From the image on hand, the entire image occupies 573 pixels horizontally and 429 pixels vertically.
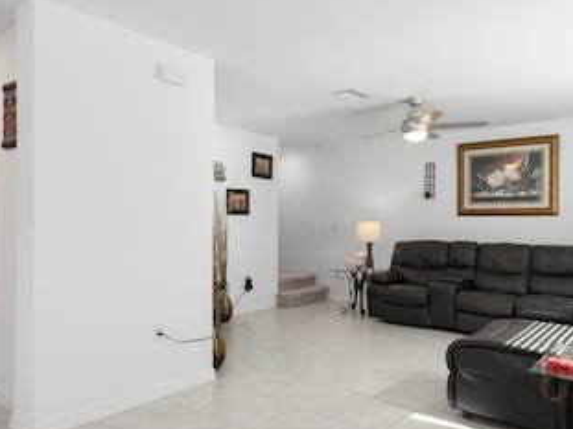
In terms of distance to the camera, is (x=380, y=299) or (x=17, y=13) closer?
(x=17, y=13)

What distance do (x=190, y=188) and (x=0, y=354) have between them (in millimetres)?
1720

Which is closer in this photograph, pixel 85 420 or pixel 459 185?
pixel 85 420

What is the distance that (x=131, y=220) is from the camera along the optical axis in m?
3.30

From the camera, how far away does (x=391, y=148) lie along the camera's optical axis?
7199 millimetres

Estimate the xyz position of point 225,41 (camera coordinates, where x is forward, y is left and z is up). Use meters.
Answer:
(3.44, 0.41, 1.21)

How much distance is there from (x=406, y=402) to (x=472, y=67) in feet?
8.64

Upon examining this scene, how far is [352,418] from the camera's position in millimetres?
2976

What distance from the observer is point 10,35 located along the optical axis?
3.37 meters

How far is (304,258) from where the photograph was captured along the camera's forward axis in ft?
27.4

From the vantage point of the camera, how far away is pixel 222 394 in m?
3.46

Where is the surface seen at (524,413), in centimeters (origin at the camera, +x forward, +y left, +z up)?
(263, -136, -114)

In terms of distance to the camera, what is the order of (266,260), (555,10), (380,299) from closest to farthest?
(555,10), (380,299), (266,260)

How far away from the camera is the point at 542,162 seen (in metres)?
5.86

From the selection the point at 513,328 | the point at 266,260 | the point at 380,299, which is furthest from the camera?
the point at 266,260

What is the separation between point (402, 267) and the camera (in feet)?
21.6

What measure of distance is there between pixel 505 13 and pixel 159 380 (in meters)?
3.32

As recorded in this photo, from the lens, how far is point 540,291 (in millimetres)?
5335

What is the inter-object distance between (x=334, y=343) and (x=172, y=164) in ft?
8.47

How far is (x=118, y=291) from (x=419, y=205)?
16.0 feet

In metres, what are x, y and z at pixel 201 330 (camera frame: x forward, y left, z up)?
(3.78, 0.65, -0.92)

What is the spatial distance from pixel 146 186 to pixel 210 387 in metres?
1.57
